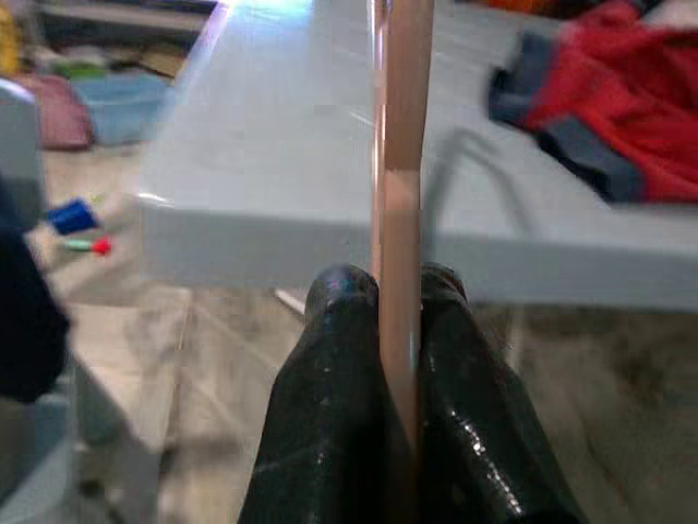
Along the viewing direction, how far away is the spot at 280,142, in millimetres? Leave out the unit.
200
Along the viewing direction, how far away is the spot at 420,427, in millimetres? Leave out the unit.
62
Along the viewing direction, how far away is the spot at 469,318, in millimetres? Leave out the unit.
72
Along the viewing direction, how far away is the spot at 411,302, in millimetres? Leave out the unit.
67
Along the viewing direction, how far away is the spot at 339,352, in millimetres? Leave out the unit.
62
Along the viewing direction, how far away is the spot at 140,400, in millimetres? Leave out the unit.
892
